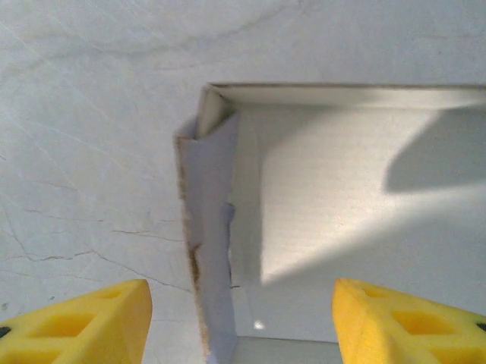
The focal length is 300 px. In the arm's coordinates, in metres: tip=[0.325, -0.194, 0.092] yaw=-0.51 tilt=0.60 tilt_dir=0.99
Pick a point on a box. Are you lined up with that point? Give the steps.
Box: pixel (314, 185)
Spot straight below the gripper: (233, 264)
Gap right in the picture: about 0.046 m
Gap up in the picture: about 0.044 m
Picture right, in the arm's axes = (cos(yaw), sin(yaw)) = (cos(-0.51), sin(-0.51)) = (0.873, -0.488)
Picture up, in the arm's axes = (-sin(yaw), cos(yaw)) = (0.488, 0.873)
Move = gap right * picture right + gap up * picture up = 0.046 * (0.873, -0.488) + 0.044 * (0.488, 0.873) = (0.062, 0.016) m
Target = tip + move = (0.325, -0.194) + (0.062, 0.016) = (0.387, -0.178) m
Distance to move = sqrt(0.062^2 + 0.016^2) = 0.064 m
Lined up (within 0.02 m)? 0.064 >= 0.02, so no
